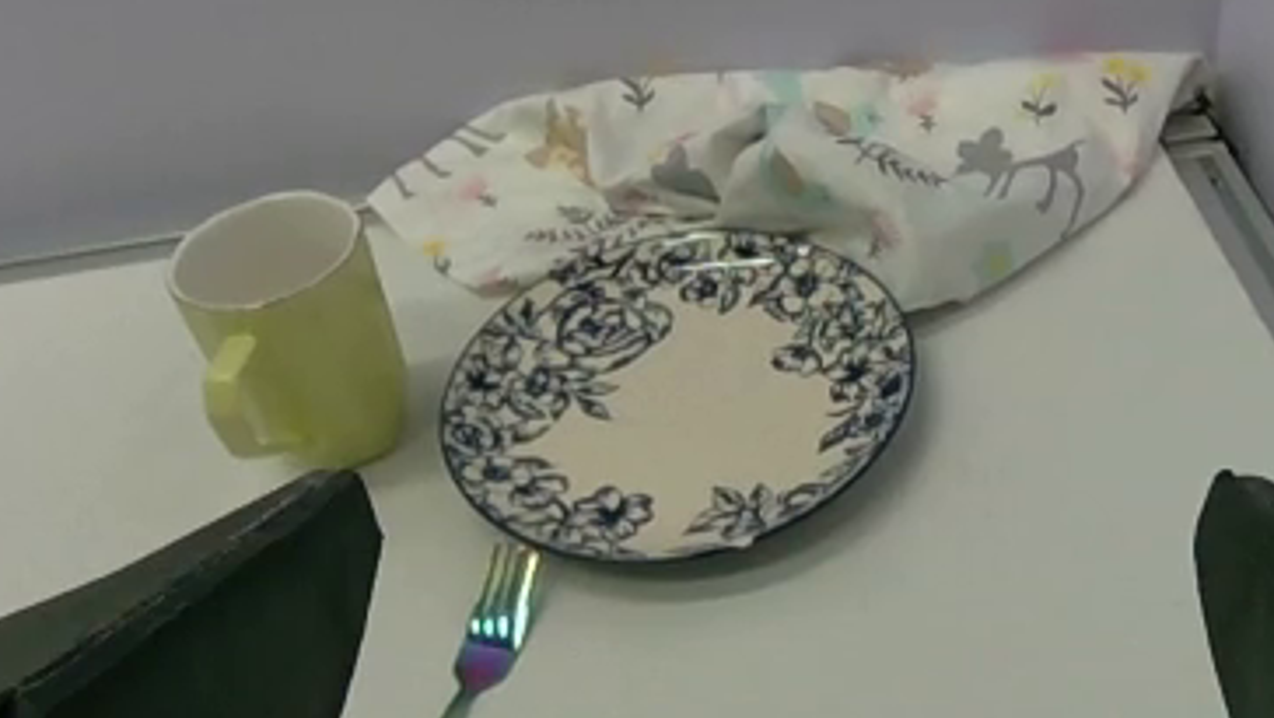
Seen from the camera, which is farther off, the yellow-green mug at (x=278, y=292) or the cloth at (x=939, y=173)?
The cloth.
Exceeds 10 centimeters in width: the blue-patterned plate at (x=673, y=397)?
Yes.
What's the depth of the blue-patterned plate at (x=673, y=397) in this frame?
About 63.0 centimeters.
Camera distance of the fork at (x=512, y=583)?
About 56.4 centimeters.
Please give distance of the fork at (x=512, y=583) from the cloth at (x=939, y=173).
About 30.4 centimeters.
